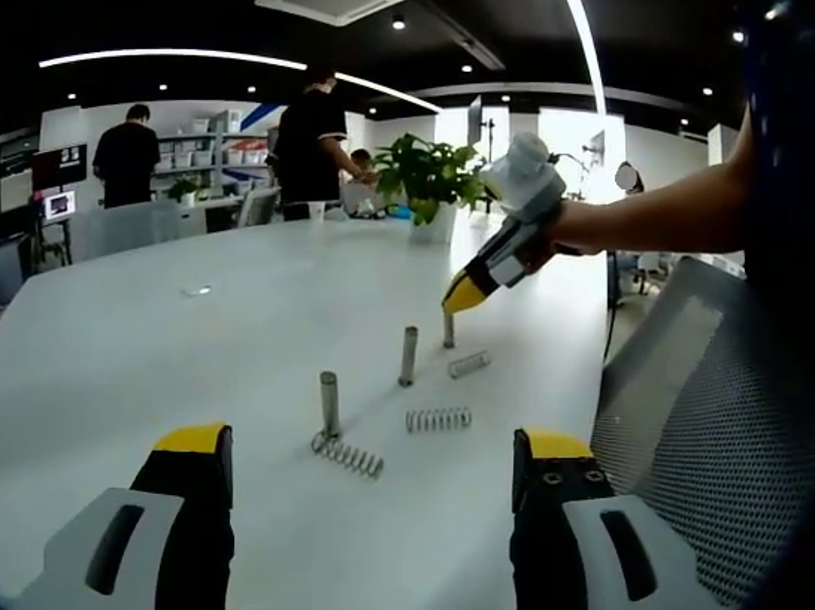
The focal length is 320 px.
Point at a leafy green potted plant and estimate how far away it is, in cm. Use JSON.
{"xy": [438, 179], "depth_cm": 84.0}
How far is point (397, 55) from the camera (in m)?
4.026
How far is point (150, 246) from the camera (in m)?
0.890
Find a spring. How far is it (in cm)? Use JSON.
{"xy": [454, 418], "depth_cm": 24.7}
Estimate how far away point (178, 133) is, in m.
4.016
